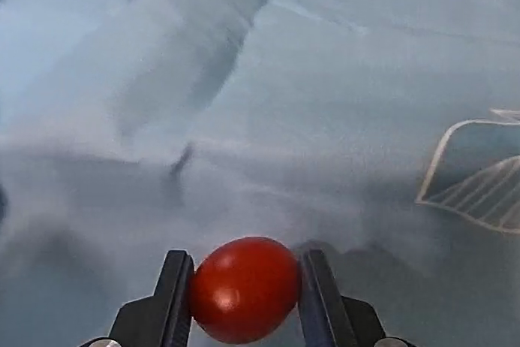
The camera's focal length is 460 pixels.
Looking at the image, the blue cloth at column 299, row 23 is positioned relative to the red tomato at column 245, row 288 in this vertical direction: up.
toward the red tomato at column 245, row 288, the camera-relative depth direction for the blue cloth at column 299, row 23: closer
